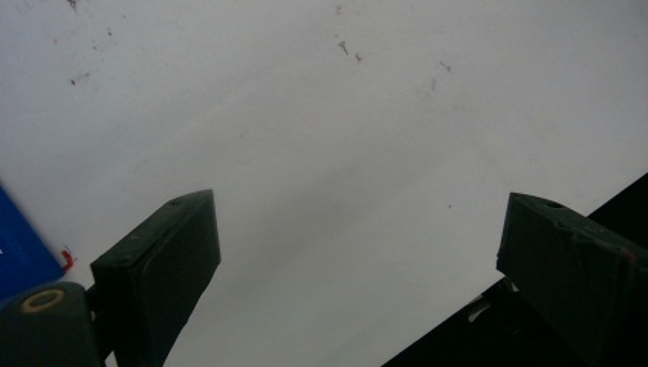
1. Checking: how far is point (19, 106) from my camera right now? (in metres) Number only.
0.170
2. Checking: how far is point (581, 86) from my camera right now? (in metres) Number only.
0.201
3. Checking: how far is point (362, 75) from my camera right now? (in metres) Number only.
0.187
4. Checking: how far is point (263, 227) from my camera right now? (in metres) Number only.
0.183
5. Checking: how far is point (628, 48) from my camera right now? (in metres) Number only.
0.203
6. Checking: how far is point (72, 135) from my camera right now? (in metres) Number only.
0.173
